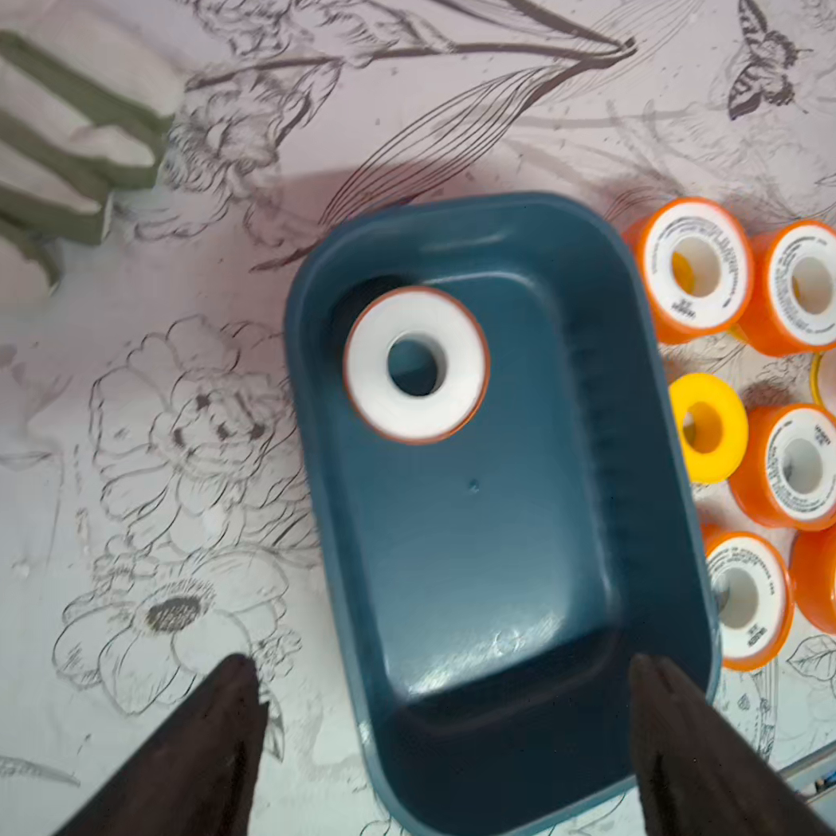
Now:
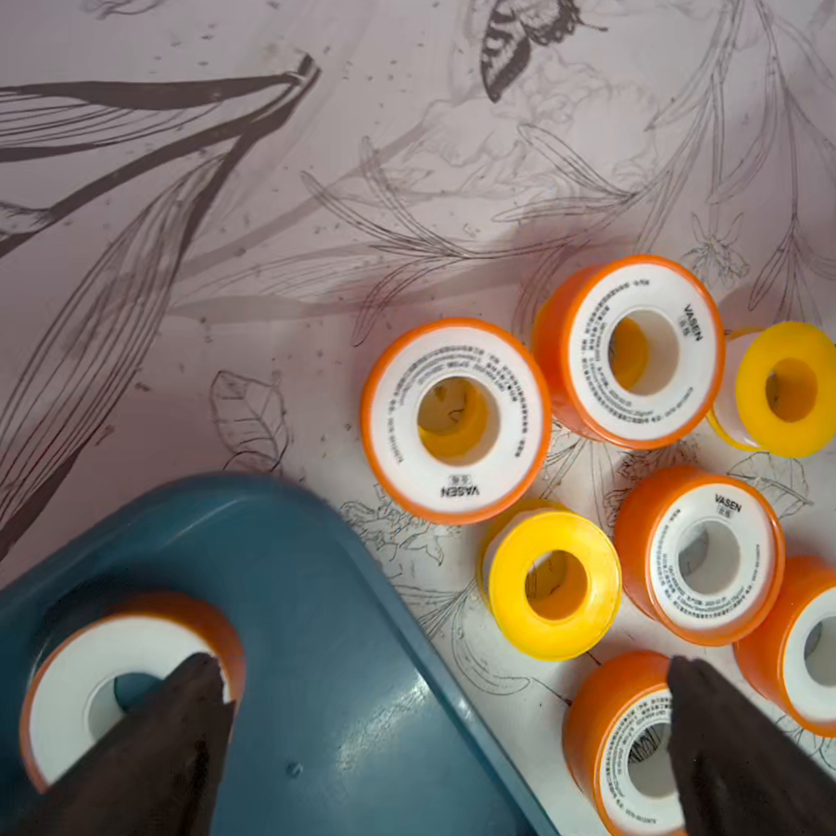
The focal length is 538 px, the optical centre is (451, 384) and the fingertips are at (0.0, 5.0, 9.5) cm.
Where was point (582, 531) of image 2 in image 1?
[728, 399]
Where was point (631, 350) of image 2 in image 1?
[800, 285]
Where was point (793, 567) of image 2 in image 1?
out of view
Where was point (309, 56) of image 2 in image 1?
[633, 39]
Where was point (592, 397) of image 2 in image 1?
[776, 296]
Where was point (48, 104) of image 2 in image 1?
out of view
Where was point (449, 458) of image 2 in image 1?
[683, 288]
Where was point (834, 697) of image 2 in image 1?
out of view
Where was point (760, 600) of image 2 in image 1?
[827, 515]
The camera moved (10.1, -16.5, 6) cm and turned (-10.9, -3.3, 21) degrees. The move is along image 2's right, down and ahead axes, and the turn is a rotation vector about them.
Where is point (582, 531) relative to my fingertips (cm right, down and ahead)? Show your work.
Same point in image 1: (728, 399)
Lens distortion: small
Without the rotation = (728, 399) rotated by (10.9, 3.3, -21) degrees = (744, 183)
Disparity in y = 183 - 531 = -348 px
Pixels from centre = 183 - 384 = -201 px
Depth = (focal length * move down - pixels from centre * move ahead) / disparity = (538 * (-16.5) - (-201) * 6) / (-348) = (-8877 - (-1206)) / (-348) = -7671 / (-348) = 22.0 cm
Right of the camera ≈ 5.4 cm
Down from the camera ≈ 5.6 cm
Offset = (right, down, depth) - fingertips = (5.4, 5.6, 22.0) - (0.0, 5.0, 9.5) = (5.4, 0.6, 12.5) cm
Between the fingers? no
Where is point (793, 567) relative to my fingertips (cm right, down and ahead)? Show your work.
Same point in image 1: out of view, so can't triangulate
Depth by eye ≈ 26.0 cm
Right of the camera ≈ 16.6 cm
Down from the camera ≈ 8.3 cm
Offset = (right, down, depth) - fingertips = (16.6, 8.3, 26.0) - (0.0, 5.0, 9.5) = (16.6, 3.3, 16.5) cm
Between the fingers? no
